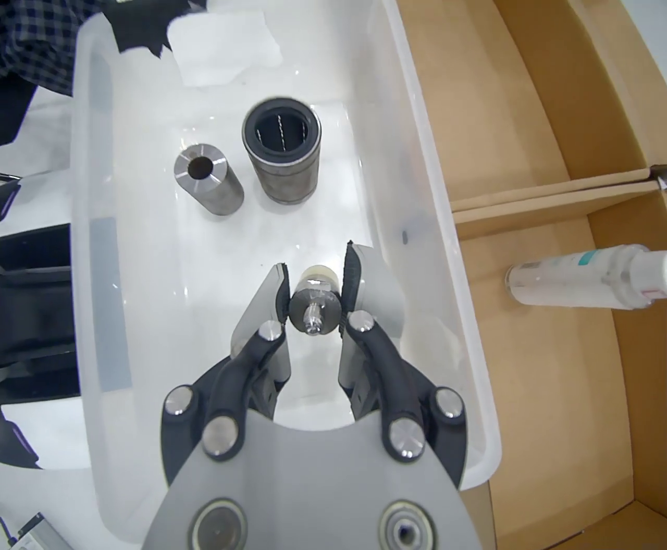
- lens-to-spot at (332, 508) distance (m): 0.05
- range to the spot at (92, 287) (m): 0.12
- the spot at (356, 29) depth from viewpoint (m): 0.17
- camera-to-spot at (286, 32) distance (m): 0.17
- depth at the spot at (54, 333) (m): 0.45
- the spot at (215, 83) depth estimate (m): 0.20
